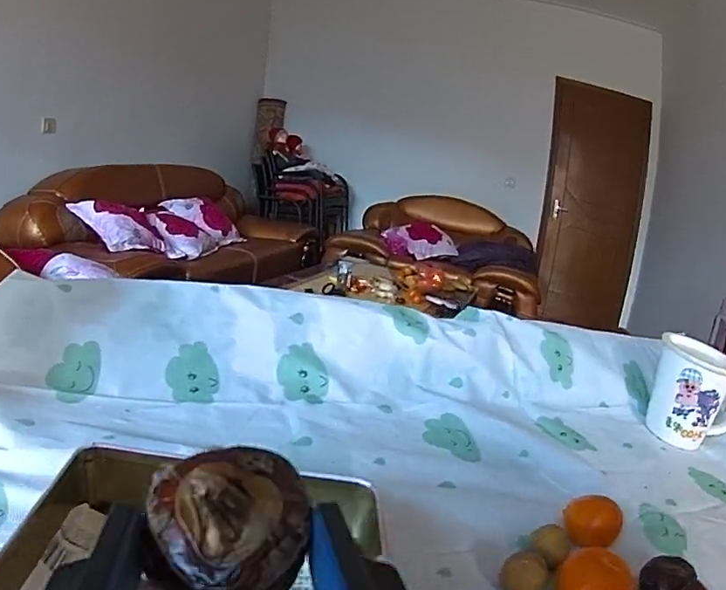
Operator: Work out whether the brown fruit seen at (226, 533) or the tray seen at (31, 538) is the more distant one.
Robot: tray
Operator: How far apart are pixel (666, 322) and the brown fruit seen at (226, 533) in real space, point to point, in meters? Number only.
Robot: 4.153
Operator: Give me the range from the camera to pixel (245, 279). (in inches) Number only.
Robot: 112.7
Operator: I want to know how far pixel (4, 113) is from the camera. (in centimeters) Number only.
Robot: 218.7
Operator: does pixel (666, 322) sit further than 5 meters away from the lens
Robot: no
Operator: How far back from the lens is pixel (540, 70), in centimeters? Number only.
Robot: 416.4
